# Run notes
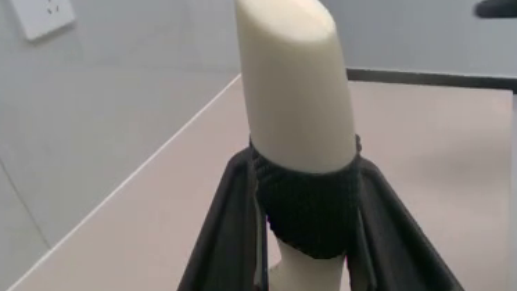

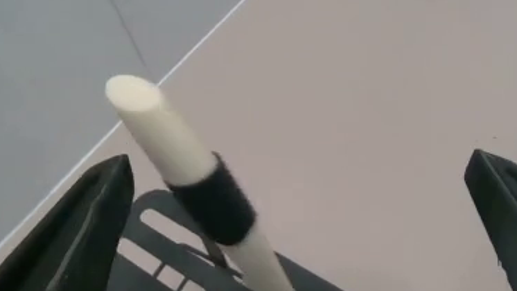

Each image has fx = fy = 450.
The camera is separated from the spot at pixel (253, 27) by 737 mm.
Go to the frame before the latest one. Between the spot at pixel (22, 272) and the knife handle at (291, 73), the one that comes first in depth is the knife handle at (291, 73).
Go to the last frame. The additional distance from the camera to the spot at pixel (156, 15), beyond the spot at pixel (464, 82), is 83 mm.
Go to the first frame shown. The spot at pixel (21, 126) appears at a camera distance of 627 mm.
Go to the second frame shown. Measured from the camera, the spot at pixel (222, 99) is 630 mm away.
